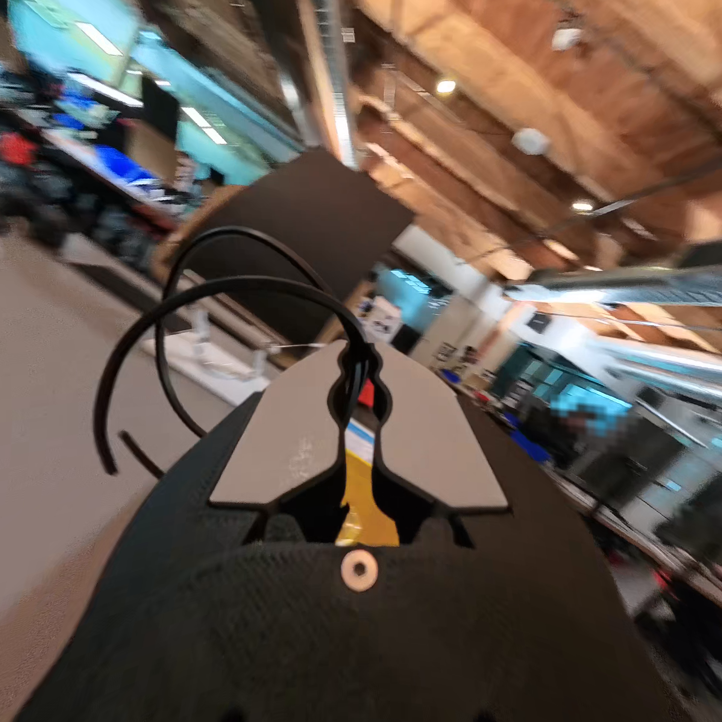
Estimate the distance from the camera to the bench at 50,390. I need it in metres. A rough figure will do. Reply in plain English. About 0.4 m from the camera.
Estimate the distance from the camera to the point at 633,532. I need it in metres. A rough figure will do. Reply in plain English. About 2.4 m from the camera.
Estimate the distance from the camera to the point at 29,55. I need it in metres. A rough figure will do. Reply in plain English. About 3.0 m from the camera.
